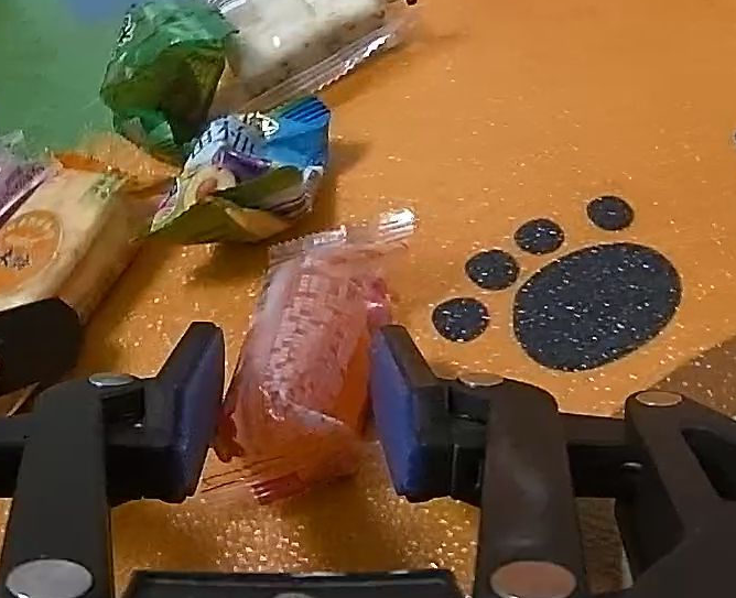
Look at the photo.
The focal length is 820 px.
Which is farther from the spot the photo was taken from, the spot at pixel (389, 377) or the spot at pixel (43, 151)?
the spot at pixel (43, 151)

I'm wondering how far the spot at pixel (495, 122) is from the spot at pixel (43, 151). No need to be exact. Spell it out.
seventeen centimetres

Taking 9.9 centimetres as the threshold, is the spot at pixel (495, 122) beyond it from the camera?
yes

